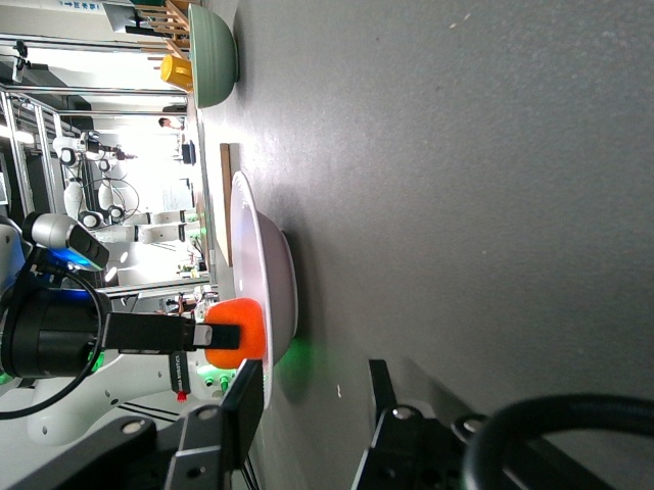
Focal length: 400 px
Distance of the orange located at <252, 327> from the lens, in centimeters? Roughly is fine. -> 33 cm.
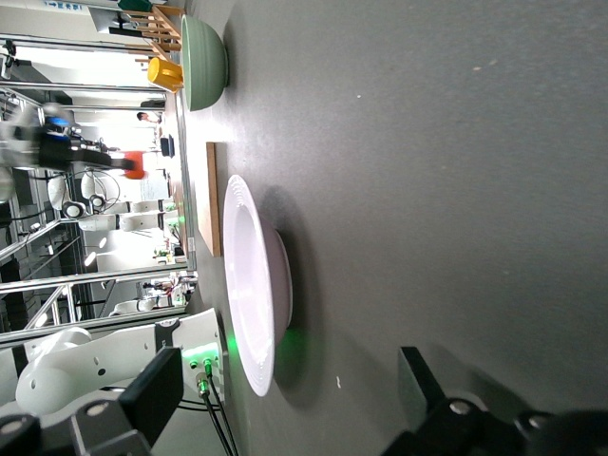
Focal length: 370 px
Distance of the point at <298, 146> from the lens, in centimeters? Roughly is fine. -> 29 cm.
